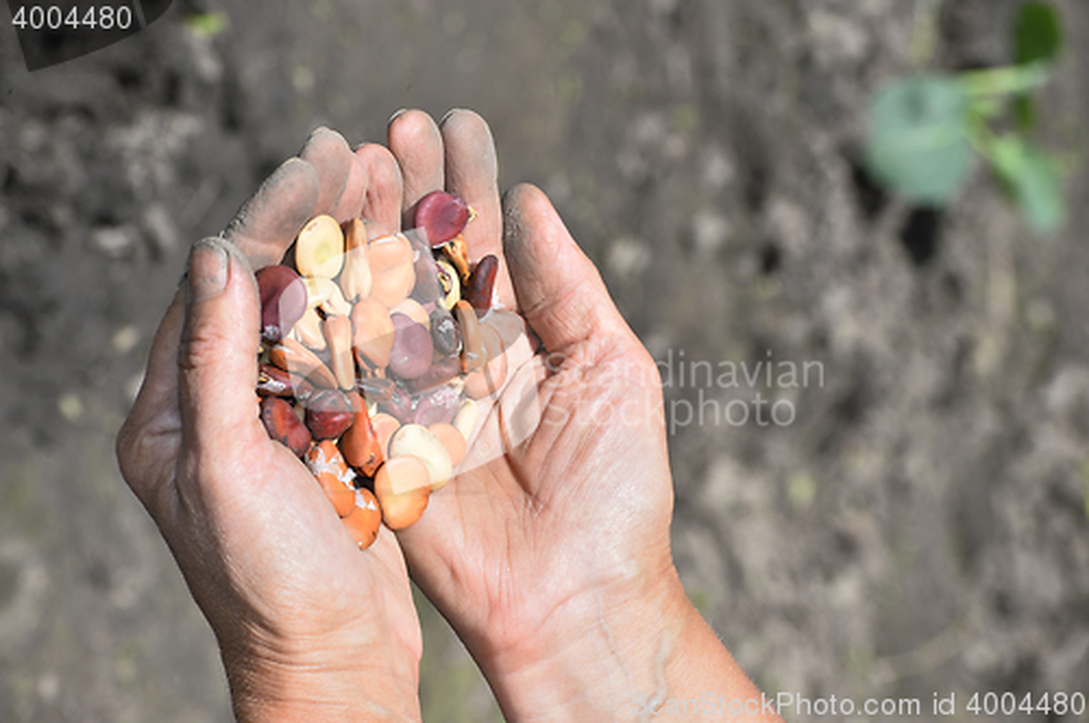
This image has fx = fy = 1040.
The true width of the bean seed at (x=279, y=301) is 1.3 cm.
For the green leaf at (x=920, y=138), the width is 6.0 cm.
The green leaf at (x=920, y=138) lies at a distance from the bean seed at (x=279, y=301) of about 32.7 cm.
